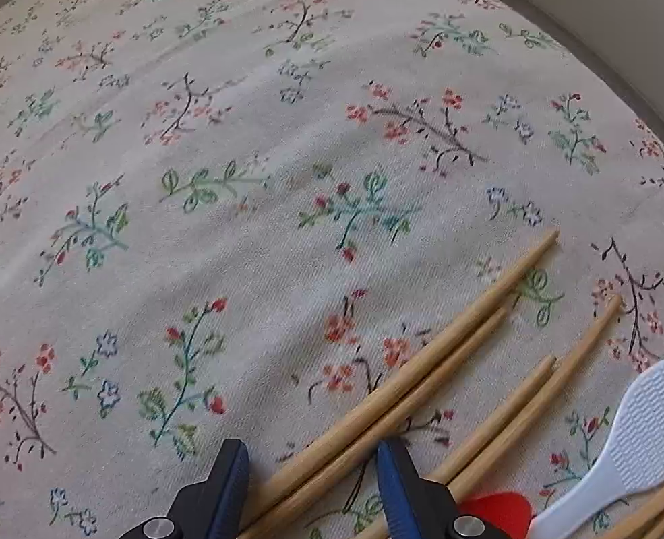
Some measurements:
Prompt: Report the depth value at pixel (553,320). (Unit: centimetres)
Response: 13.4

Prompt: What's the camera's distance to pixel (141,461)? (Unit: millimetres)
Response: 116

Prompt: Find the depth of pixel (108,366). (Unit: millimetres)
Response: 129

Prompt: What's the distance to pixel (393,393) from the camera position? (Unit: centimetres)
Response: 12.3

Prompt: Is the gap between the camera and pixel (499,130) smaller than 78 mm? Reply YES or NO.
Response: NO

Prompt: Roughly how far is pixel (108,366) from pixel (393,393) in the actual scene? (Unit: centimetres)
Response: 9.9

